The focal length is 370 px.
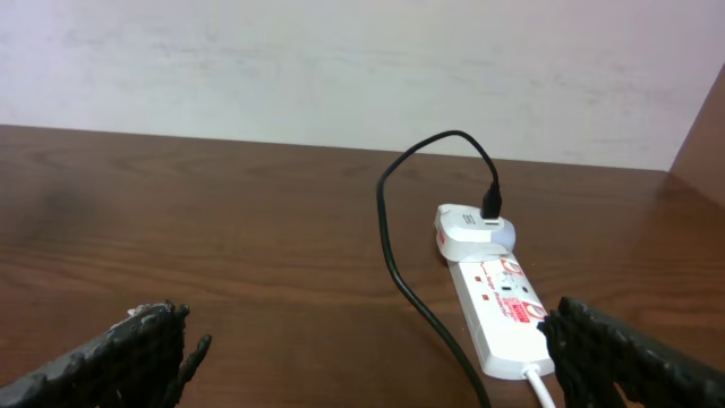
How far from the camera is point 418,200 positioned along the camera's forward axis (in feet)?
1.555

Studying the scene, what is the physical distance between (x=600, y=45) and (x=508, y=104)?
0.486ft

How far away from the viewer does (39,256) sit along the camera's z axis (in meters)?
0.348

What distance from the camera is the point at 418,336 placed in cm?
29.3

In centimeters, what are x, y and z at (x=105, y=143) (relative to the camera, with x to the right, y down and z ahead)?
(-39.9, -9.3, 57.4)

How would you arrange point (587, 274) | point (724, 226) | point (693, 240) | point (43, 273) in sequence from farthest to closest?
1. point (724, 226)
2. point (693, 240)
3. point (587, 274)
4. point (43, 273)

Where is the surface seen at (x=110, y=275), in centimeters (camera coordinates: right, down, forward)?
(-22.6, 6.7, 33.1)

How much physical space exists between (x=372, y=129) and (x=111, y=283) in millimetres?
420

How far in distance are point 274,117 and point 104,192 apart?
0.262m

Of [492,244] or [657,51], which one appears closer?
[492,244]

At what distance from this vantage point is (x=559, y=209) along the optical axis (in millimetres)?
479

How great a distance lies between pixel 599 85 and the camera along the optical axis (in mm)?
565

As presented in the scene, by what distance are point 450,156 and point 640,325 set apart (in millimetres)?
347

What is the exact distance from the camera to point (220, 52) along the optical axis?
54.3cm

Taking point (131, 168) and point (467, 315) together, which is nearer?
point (467, 315)

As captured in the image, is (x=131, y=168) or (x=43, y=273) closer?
(x=43, y=273)

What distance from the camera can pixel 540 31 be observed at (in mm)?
527

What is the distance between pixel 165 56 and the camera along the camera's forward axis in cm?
54.3

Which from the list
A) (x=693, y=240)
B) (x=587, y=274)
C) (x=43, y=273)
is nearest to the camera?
(x=43, y=273)

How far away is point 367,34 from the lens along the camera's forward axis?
0.535 metres

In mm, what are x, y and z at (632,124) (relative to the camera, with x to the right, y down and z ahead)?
(446, -128, 594)

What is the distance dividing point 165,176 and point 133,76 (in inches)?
7.52

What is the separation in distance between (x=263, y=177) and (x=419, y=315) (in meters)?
0.296
